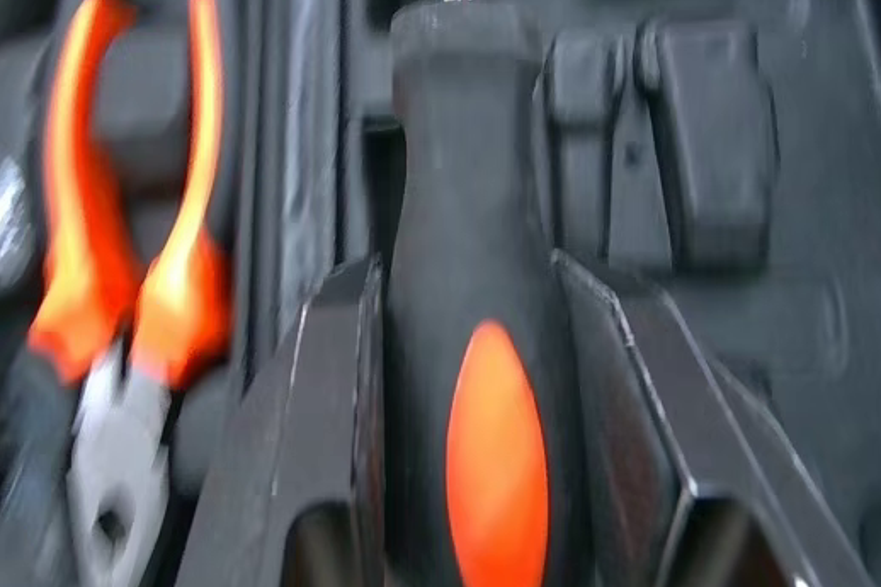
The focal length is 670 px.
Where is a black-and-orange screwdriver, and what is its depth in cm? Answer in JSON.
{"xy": [490, 472], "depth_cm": 7.1}
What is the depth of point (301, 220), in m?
0.114
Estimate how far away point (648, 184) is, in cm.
12.3
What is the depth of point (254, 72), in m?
0.124
